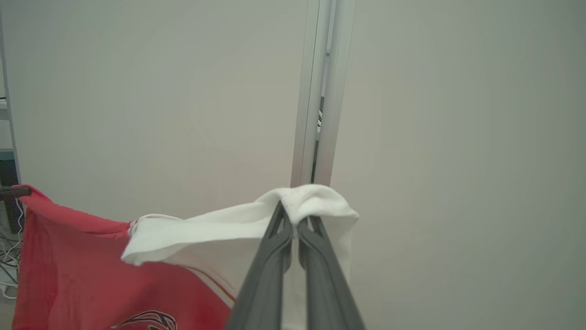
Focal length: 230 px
Prompt: What's the depth to point 495,157?
Response: About 0.350 meters

Prompt: i need the depth for point 442,122
Response: About 0.372 meters

Prompt: distance camera point 453,283
Response: About 0.391 meters

Prompt: From where this photo was taken, how far away is point 535,30?
Response: About 0.308 meters

Prompt: From point 442,122, how far is point 535,30?
Response: About 0.178 meters

